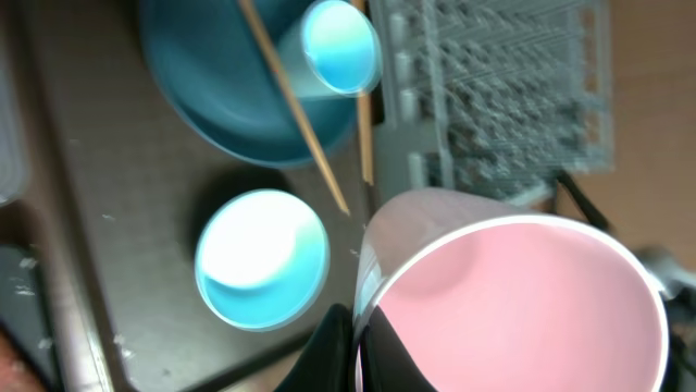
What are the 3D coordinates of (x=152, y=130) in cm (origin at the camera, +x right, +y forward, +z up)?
(-16.4, 29.0, 5.5)

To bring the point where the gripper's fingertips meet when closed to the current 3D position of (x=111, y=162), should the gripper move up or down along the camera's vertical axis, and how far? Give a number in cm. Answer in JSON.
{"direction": "up", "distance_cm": 6.0}

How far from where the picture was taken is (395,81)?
0.389 meters

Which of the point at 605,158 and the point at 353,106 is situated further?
the point at 605,158

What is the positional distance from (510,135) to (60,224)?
1.977 feet

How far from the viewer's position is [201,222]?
0.318 meters

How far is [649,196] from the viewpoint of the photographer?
0.720 meters

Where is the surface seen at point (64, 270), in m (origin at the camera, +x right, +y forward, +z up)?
(-0.213, 0.260, -0.055)

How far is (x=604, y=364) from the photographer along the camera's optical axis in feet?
0.349

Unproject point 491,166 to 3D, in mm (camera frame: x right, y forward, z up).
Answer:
(223, 560, 49)

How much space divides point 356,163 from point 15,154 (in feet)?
0.995

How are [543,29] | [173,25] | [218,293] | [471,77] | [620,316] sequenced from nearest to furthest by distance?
[620,316] → [173,25] → [218,293] → [471,77] → [543,29]

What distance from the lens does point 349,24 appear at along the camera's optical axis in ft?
1.022

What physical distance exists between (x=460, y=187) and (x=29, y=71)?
0.478 metres

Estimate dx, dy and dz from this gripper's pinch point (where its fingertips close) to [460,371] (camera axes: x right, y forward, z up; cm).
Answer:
(4.0, 3.1, -2.9)

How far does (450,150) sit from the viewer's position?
0.500 meters

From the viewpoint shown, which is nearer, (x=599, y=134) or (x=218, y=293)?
(x=218, y=293)

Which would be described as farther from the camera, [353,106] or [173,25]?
[353,106]

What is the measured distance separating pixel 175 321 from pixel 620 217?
2.874 ft

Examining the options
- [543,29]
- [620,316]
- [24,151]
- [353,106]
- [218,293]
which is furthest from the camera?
[543,29]

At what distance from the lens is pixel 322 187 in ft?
1.295

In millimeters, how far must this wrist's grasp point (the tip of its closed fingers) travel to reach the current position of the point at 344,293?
335

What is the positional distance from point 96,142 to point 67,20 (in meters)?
0.088

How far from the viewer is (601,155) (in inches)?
26.27

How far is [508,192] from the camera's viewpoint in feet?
1.883

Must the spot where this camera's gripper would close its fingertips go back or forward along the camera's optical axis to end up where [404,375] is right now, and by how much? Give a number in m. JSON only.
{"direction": "back", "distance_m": 0.036}

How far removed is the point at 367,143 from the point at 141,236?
22.2 cm
